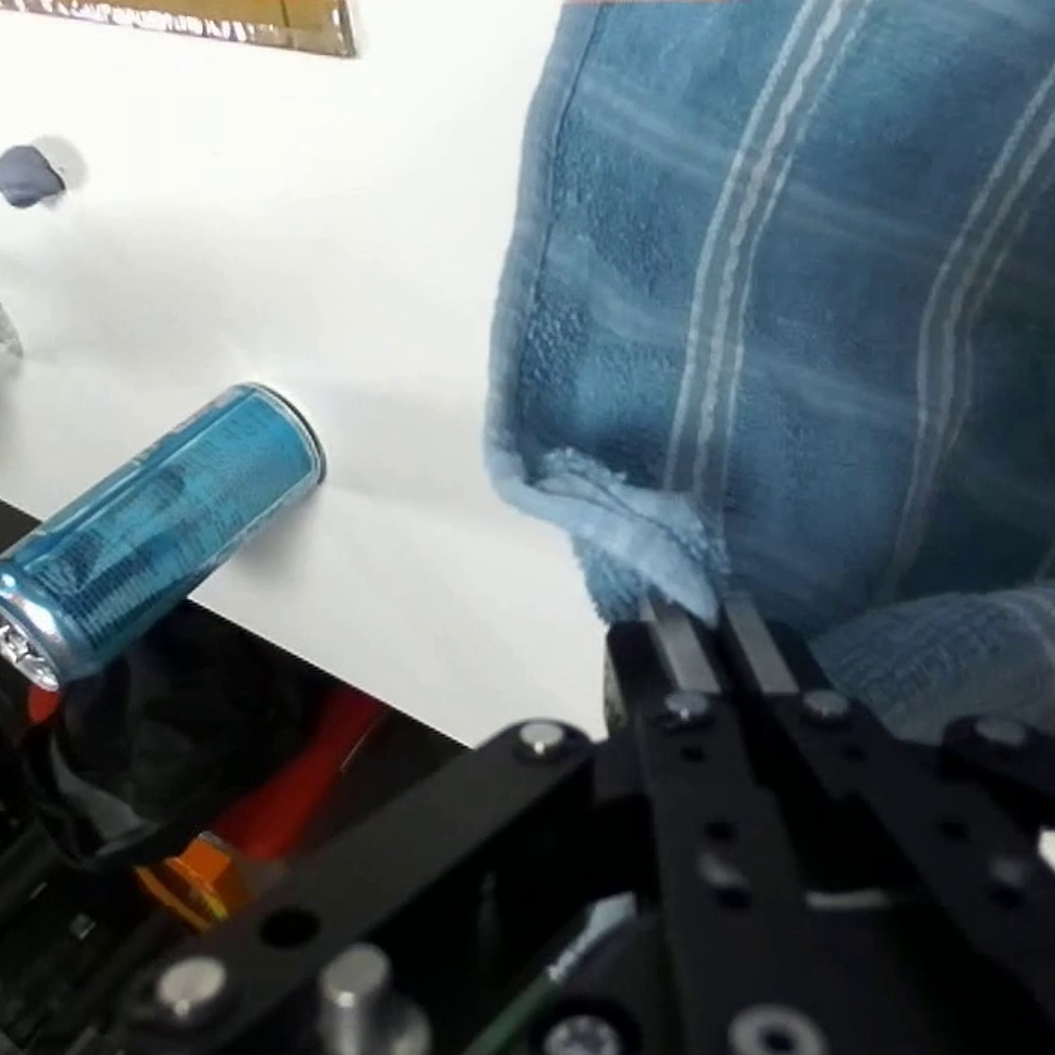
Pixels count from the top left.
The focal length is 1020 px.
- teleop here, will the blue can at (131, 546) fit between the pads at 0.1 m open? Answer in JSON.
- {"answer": true}
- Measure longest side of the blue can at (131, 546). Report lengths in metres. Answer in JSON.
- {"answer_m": 0.170}
